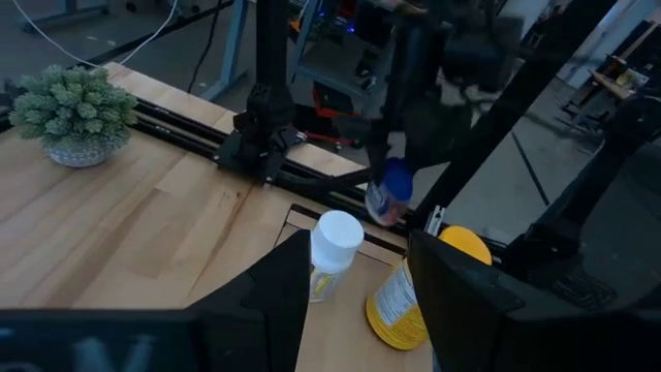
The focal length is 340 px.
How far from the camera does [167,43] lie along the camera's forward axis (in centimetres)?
268.5

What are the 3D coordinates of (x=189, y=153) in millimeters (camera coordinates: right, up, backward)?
(-280, 70, -653)

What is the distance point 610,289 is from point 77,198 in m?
1.280

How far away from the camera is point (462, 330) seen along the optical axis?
73mm

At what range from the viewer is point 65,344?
34mm

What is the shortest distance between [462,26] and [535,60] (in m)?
0.177

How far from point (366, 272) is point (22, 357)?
1.265 ft

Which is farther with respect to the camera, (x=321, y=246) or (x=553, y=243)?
(x=553, y=243)

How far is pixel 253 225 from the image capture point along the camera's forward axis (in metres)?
0.584

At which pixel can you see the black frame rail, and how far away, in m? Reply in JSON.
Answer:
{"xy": [311, 176], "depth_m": 0.718}

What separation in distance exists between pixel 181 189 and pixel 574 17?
0.625 metres

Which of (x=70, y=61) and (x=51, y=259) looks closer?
(x=51, y=259)

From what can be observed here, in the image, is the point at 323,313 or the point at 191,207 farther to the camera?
the point at 191,207

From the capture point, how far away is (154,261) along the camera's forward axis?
474 millimetres

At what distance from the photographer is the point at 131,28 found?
105.19 inches

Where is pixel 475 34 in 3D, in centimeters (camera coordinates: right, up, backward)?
(14.4, 15.6, -33.4)

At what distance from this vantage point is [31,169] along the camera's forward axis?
0.506m

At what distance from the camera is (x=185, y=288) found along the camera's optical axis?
46.2 centimetres

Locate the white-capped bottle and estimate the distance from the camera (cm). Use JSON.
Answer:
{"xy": [331, 248], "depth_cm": 29.7}
